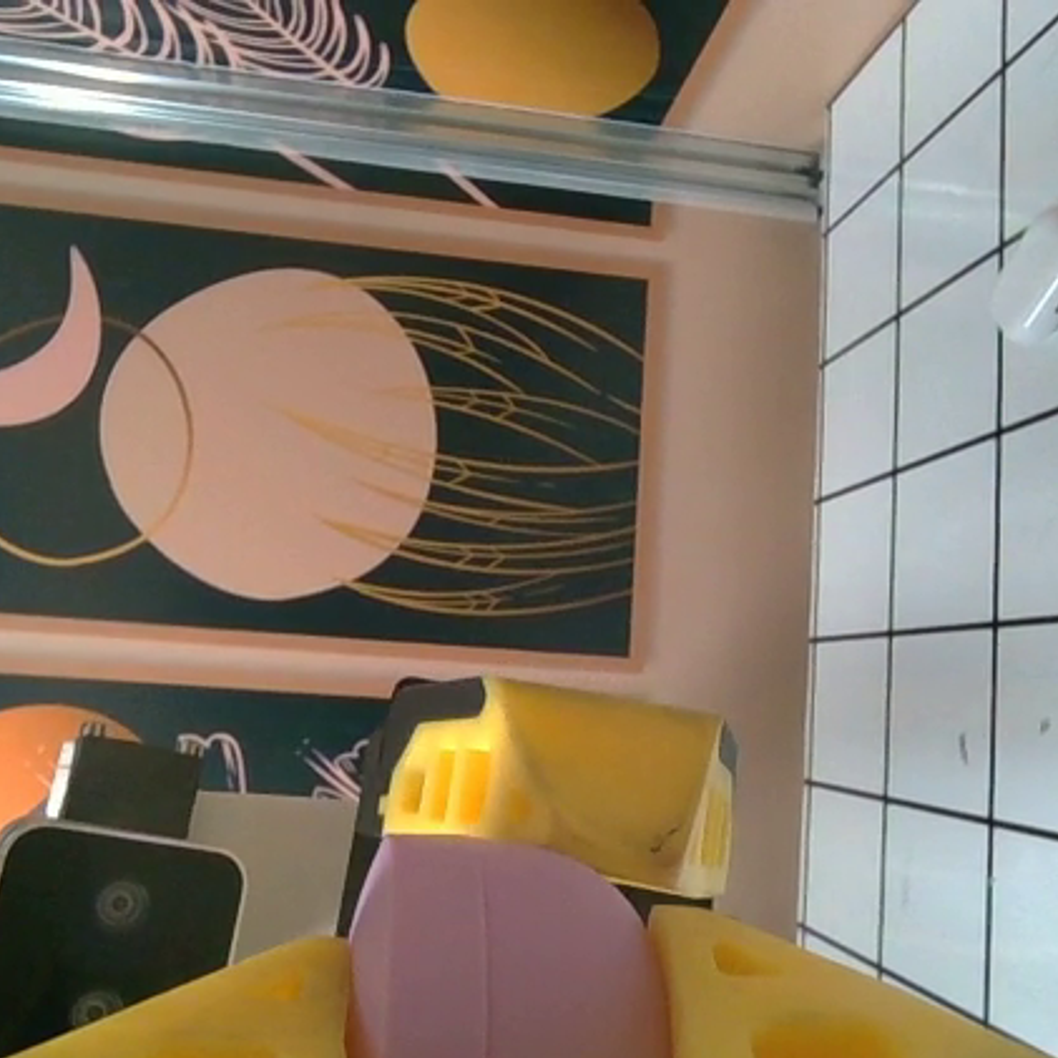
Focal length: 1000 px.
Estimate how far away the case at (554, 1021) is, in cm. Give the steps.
Actual span ≈ 2.4 cm
Endpoints: (353, 1021), (667, 1021)
Span in the image = 667 - 353 = 314 px
Depth = focal length * actual span / span in the image = 1000 * 2.4 / 314 = 7.6 cm
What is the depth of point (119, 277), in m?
0.749
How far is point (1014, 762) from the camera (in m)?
0.484
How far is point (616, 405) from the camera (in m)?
0.792
